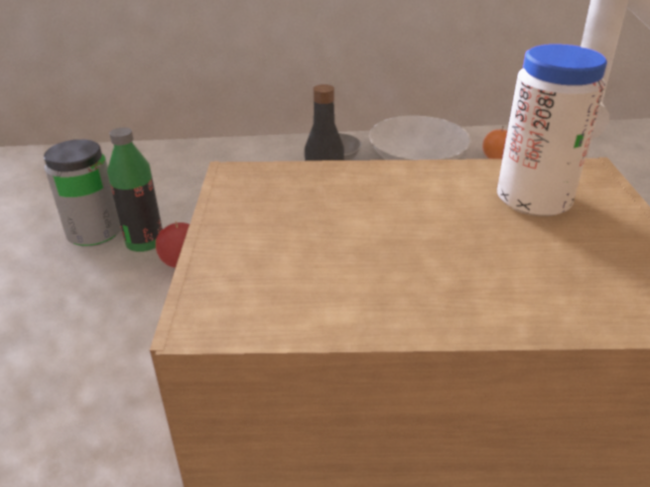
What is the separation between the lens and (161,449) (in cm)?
62.0

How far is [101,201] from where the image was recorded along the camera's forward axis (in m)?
0.88

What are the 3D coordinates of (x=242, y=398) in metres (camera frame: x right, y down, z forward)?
(-0.061, 0.115, 0.444)

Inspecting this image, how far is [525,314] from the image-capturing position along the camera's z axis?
0.45 meters

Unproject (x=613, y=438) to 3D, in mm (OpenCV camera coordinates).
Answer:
(231, 156, 477)

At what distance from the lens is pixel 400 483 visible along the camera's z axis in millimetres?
511

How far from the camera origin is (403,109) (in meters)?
1.41

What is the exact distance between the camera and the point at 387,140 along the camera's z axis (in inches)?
45.54

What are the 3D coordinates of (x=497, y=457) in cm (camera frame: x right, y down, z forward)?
(14.2, 17.6, 49.0)

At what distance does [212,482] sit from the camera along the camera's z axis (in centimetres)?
50.8

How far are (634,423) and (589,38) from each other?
1.654 ft

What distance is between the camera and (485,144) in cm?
110.1

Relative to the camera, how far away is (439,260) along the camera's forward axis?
1.641ft

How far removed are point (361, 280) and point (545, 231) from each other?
182 millimetres
